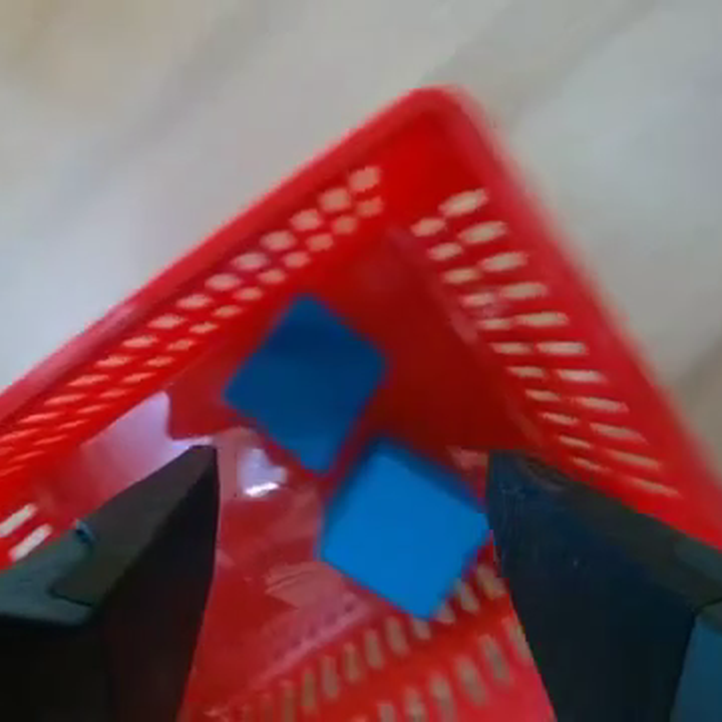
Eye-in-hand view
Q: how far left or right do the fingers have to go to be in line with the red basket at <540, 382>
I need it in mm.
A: right by 45 millimeters
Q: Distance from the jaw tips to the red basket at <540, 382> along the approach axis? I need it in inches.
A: 1.8 inches
